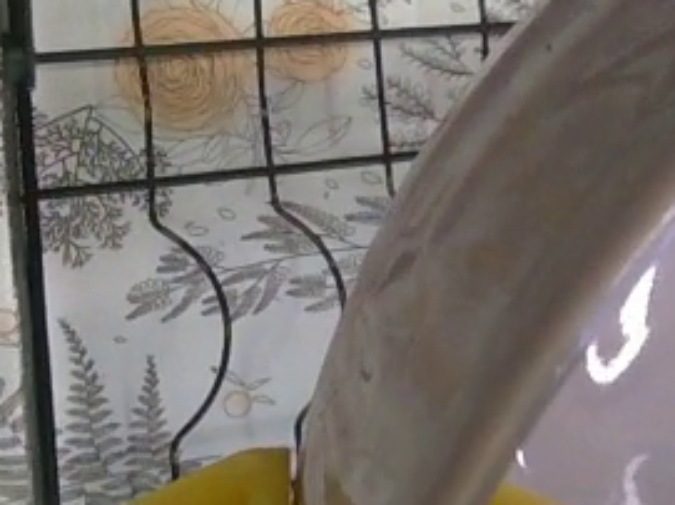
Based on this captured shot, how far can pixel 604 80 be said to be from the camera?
6.2cm

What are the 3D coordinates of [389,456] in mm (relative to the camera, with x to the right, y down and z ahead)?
(4, 14, 68)

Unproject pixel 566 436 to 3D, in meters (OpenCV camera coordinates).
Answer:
(0.027, 0.022, 0.119)

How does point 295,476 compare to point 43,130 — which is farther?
point 43,130

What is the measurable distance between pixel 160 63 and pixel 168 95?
0.010 meters

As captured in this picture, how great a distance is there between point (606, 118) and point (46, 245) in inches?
9.77

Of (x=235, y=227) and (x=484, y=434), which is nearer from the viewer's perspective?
(x=484, y=434)

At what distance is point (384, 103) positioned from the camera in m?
0.312

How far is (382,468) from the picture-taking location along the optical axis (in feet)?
0.224

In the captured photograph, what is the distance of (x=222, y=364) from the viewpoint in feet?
0.988

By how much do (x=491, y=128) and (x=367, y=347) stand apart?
1.9cm

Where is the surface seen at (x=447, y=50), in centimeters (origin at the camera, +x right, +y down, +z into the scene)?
(3.6, -6.7, 31.7)

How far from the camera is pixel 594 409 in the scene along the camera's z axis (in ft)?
0.394

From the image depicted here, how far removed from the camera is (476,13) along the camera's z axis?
0.319 meters

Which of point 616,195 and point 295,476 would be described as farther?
point 295,476

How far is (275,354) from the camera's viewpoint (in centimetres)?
30.5

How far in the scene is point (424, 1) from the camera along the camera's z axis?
314 mm

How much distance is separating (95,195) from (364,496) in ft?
0.768

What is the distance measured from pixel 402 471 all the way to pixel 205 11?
0.250m

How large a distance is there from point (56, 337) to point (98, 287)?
0.73 inches

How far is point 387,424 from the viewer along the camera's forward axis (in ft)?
0.227

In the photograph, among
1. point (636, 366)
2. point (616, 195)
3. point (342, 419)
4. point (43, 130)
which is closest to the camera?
point (616, 195)

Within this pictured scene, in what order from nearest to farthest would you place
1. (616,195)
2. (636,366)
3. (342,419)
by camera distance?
(616,195)
(342,419)
(636,366)
